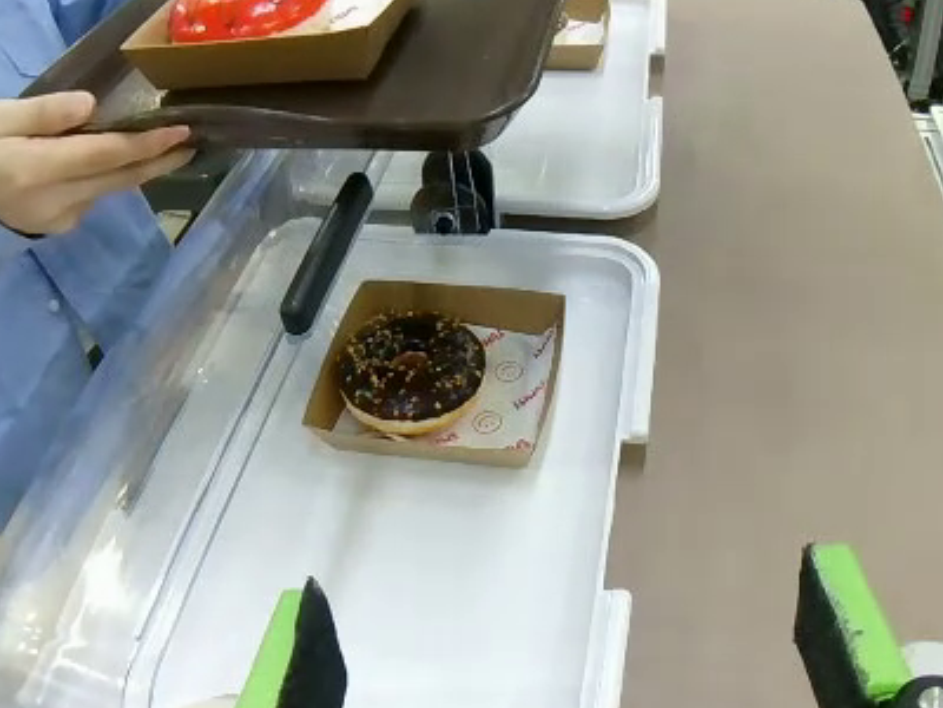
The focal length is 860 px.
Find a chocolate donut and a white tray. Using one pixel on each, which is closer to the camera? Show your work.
Chocolate donut: pixel (413, 366), depth ≈ 54.3 cm
White tray: pixel (446, 633), depth ≈ 42.5 cm
Compare the depths: 42.5 < 54.3
Closer: white tray
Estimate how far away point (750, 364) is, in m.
0.60
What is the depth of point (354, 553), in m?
0.46
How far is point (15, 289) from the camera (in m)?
0.53
